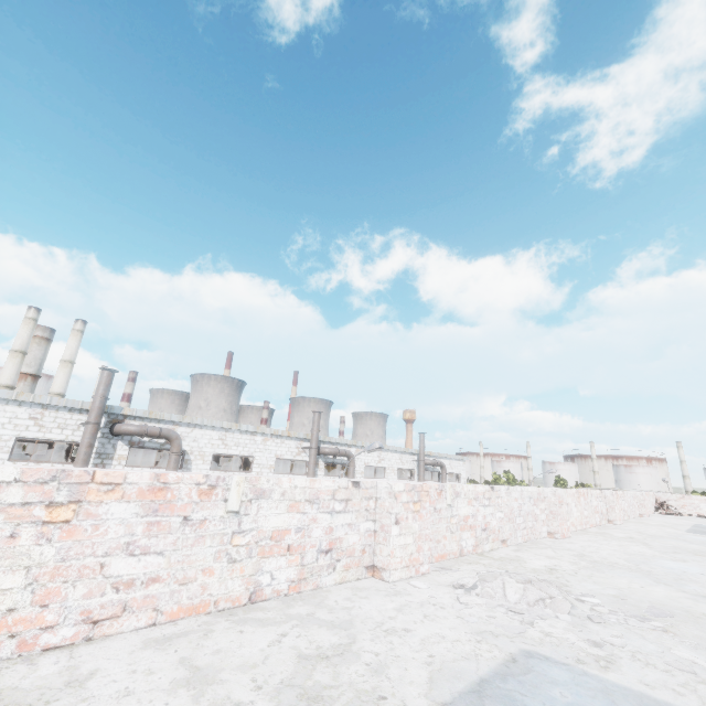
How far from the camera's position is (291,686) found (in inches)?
59.4

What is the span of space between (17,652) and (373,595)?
6.74 feet

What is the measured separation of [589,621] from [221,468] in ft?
139

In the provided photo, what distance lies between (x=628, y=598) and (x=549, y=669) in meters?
1.92

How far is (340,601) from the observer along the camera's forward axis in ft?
8.22

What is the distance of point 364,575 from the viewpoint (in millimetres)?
3070

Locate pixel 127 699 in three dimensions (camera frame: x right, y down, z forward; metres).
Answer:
(-0.87, 1.33, 1.36)

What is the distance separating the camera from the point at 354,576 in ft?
9.82

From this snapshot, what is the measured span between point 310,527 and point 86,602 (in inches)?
55.9

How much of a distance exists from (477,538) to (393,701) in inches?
135

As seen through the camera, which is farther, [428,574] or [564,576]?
[564,576]

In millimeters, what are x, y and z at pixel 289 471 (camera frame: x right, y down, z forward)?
(-6783, 12682, 37750)

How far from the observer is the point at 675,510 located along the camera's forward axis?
1427cm

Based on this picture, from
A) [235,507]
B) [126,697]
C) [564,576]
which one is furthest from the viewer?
[564,576]

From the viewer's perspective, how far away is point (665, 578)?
12.5 ft

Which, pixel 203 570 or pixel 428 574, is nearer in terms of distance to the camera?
pixel 203 570

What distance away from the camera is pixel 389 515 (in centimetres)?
317

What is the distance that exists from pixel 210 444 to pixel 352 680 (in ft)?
72.5

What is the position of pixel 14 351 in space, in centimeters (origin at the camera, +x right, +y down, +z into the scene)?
(-5849, -29, 6106)

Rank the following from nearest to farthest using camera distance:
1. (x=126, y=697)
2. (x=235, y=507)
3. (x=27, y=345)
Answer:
(x=126, y=697) < (x=235, y=507) < (x=27, y=345)

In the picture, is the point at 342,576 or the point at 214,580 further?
the point at 342,576

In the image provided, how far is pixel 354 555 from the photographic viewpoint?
9.95 ft

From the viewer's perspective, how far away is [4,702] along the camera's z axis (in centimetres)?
130
